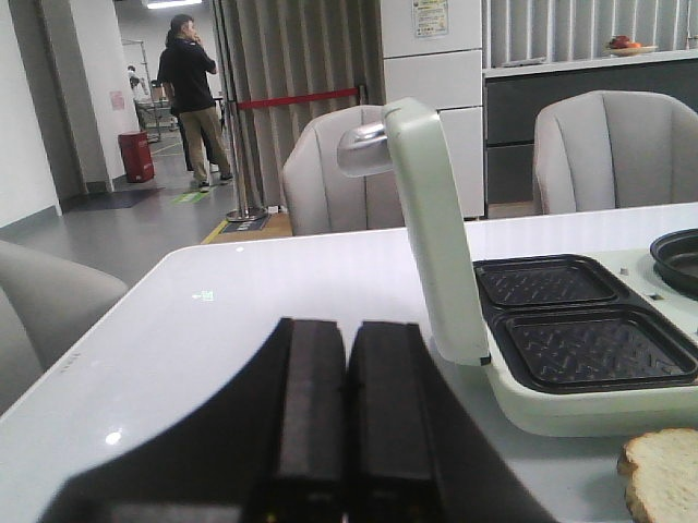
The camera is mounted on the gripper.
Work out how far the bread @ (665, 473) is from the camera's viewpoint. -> 12.4 inches
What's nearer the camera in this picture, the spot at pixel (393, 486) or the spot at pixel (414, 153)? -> the spot at pixel (393, 486)
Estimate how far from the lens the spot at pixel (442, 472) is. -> 2.9 inches
